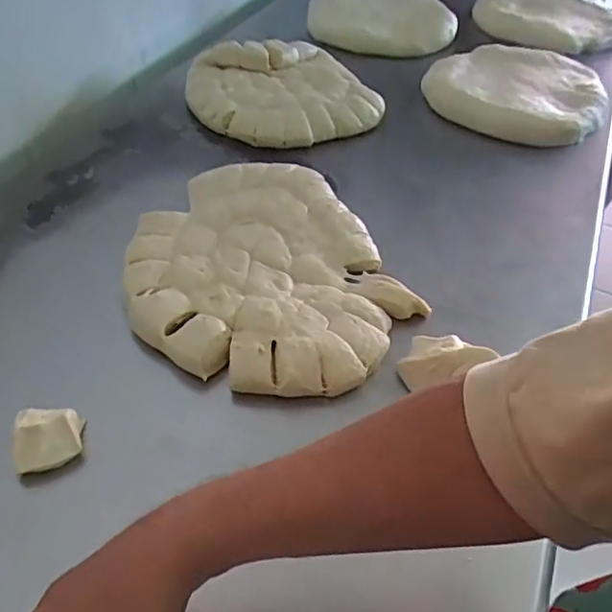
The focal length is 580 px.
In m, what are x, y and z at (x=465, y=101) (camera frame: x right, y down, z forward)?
(0.235, -0.301, 0.853)

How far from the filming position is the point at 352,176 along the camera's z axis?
0.784 meters

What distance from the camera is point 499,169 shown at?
0.805m

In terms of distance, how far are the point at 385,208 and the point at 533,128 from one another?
10.32 inches

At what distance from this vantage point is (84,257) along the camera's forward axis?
59.0 cm

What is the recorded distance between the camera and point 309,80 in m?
0.853

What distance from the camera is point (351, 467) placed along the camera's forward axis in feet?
0.920

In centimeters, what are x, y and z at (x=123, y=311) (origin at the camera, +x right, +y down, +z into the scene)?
(-17.6, 0.5, 56.1)

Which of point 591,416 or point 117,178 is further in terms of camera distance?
point 117,178

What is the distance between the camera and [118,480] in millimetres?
479

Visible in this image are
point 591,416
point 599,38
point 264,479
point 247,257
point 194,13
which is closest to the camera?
point 591,416

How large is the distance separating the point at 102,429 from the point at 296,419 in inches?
6.50

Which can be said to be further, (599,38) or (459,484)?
(599,38)

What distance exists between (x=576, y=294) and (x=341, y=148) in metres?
0.361

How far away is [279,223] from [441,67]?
50.4 cm

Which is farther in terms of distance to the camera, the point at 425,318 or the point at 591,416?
the point at 425,318

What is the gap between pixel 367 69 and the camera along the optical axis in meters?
0.910

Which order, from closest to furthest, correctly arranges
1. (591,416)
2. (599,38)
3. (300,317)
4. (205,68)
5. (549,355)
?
(591,416) → (549,355) → (300,317) → (205,68) → (599,38)

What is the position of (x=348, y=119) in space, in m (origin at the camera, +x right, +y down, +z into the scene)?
(0.060, -0.263, 0.818)

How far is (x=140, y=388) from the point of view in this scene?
51.1 centimetres

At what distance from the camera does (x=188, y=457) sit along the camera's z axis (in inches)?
19.19

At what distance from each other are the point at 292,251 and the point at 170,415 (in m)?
0.214

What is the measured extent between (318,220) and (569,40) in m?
0.752
